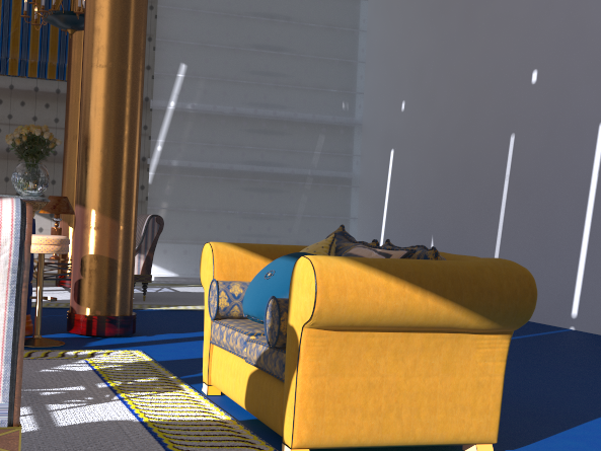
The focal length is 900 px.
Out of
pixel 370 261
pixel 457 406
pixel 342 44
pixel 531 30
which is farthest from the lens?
pixel 342 44

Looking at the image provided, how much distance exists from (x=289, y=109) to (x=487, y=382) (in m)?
10.5

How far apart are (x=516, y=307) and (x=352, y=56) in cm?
1114

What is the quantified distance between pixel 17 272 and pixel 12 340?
21cm

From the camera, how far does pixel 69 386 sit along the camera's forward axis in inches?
190

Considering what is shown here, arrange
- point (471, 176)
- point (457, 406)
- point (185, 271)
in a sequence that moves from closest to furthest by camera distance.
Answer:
point (457, 406) → point (471, 176) → point (185, 271)

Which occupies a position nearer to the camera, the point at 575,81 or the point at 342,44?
the point at 575,81

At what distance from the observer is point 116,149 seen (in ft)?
22.7

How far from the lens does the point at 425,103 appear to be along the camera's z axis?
499 inches

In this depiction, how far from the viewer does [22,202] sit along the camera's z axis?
2509mm

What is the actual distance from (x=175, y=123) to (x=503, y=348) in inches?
398

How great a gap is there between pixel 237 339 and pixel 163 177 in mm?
9241

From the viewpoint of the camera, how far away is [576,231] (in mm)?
9642

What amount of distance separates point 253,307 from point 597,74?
21.1ft

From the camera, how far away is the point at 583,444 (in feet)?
14.0

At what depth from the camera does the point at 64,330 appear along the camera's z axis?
23.6ft

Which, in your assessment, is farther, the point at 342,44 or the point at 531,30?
the point at 342,44

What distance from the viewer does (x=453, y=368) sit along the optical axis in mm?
3795

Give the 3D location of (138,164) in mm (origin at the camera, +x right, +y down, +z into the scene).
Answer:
(-1294, -485, 7101)

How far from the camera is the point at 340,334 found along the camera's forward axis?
3.59 m

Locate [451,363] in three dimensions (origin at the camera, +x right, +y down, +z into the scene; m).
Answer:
(0.62, 0.57, 3.79)

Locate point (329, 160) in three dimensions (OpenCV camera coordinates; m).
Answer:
(0.46, -1.03, 14.32)
